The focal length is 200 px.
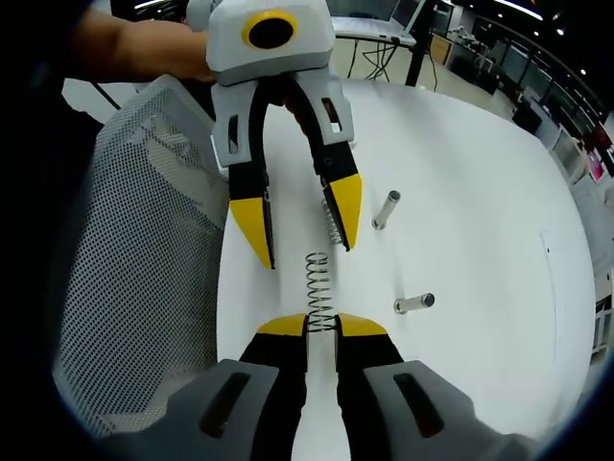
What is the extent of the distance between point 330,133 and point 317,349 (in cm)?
17.9

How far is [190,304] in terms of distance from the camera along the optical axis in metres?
0.19

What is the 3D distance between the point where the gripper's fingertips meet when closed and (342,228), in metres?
0.06

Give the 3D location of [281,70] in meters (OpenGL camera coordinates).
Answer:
(-0.021, 0.098, -0.098)

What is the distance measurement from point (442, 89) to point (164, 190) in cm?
347.9

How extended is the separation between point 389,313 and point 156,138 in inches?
12.51

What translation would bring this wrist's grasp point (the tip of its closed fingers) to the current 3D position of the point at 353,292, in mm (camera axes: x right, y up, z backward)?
(34, -2, -67)

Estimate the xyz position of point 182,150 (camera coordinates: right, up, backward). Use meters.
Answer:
(-0.167, 0.099, -0.204)

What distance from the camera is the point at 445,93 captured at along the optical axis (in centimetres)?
201.6

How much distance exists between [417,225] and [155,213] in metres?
0.30

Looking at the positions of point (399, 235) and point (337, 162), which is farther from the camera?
point (399, 235)

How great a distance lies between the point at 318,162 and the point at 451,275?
200 millimetres

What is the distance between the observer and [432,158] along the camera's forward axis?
0.919 ft

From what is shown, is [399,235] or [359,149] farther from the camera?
[359,149]

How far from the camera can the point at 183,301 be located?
0.599 feet

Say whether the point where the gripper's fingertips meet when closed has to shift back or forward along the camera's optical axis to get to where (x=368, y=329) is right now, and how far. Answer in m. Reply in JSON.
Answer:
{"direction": "back", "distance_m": 0.039}

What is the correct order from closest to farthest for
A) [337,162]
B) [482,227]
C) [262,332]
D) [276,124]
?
[262,332] → [337,162] → [482,227] → [276,124]

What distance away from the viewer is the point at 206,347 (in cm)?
18.9

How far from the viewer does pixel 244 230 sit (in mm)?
118

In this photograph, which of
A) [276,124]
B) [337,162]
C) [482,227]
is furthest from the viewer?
[276,124]

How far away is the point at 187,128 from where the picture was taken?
0.668 ft

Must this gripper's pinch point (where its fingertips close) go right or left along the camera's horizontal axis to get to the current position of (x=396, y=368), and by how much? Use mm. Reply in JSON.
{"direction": "right", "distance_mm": 23}

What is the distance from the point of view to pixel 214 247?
248 mm

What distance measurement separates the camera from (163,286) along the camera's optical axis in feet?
0.54

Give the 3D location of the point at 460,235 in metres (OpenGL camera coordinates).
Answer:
(0.191, -0.010, -0.219)

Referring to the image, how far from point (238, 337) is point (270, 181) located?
0.19 metres
